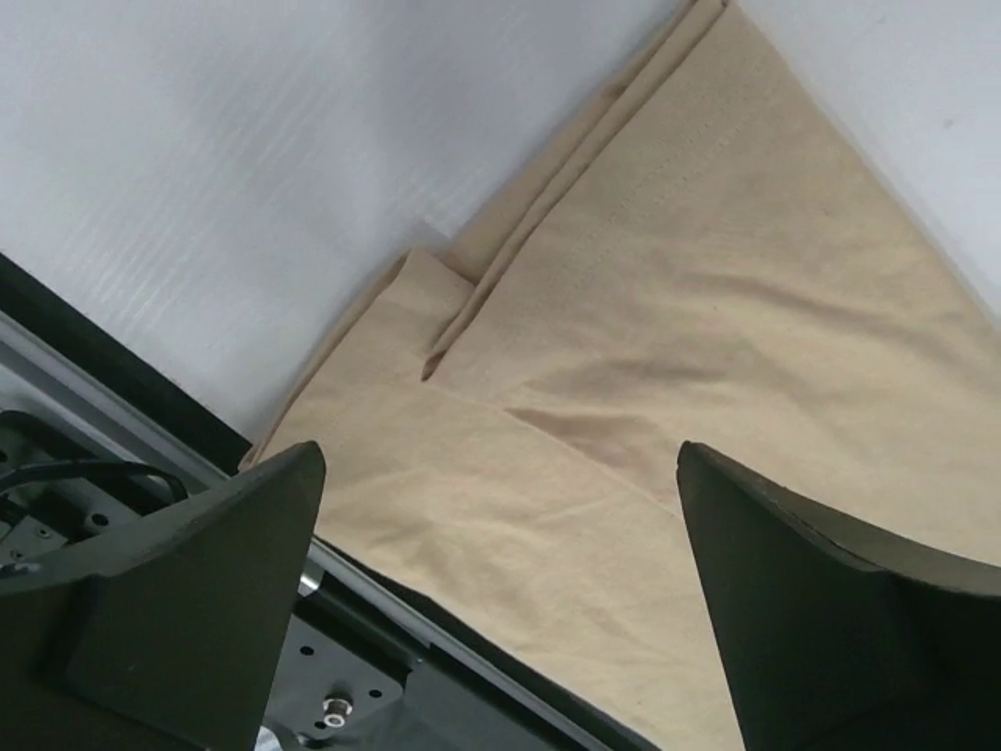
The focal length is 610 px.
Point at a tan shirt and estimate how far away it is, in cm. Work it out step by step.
Position in the image: (704, 360)
Endpoints: (449, 611), (923, 239)
Span in the image = √((923 − 449)² + (611 − 239)²) = 603 px
Real span ≈ 21.1 cm
Depth = focal length × real span ÷ span in the image = 610 × 21.1 ÷ 603 = 21.3 cm
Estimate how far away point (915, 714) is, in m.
0.064
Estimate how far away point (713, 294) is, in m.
0.186
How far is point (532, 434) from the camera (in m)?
0.213
